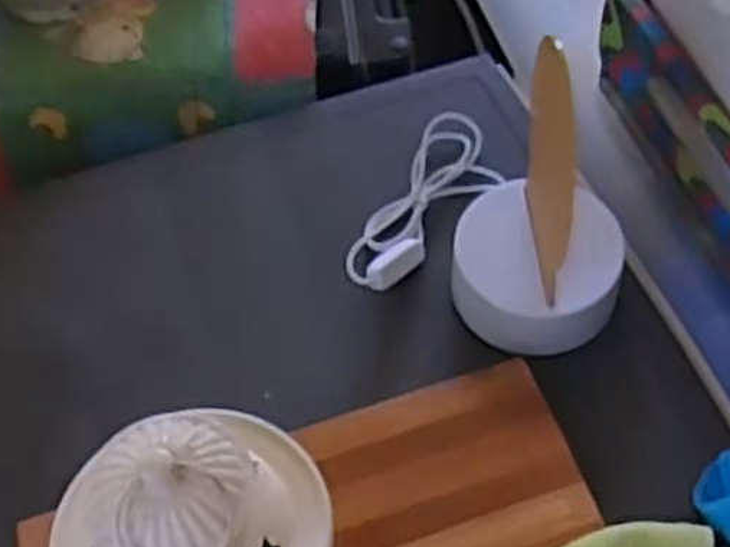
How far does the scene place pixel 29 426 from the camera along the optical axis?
0.578 m

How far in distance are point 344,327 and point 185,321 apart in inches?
3.64

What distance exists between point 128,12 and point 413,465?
0.396 meters

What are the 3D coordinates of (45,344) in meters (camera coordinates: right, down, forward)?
(-0.182, 0.041, 0.608)

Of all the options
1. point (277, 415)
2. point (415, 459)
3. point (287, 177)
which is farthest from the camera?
point (287, 177)

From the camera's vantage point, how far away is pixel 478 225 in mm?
590

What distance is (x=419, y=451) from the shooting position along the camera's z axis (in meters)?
0.532

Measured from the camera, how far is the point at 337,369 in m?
0.596

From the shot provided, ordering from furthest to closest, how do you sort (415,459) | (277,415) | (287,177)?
(287,177), (277,415), (415,459)

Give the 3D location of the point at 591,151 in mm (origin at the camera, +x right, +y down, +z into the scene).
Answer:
(150, -81, 694)

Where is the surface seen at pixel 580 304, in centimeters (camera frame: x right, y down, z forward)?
(11.6, 1.7, 56.1)

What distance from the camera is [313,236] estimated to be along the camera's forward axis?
2.102ft

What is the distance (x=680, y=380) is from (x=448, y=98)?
0.800 feet

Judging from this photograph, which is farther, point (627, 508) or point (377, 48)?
point (377, 48)

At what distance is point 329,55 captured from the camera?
734mm

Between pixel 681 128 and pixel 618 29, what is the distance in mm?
87

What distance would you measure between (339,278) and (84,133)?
22.5cm

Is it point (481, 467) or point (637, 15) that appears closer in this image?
point (481, 467)

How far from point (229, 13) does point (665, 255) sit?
33.8 cm

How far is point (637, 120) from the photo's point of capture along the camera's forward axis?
650 millimetres

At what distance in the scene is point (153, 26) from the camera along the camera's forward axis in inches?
28.78

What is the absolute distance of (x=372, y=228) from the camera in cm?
63.8
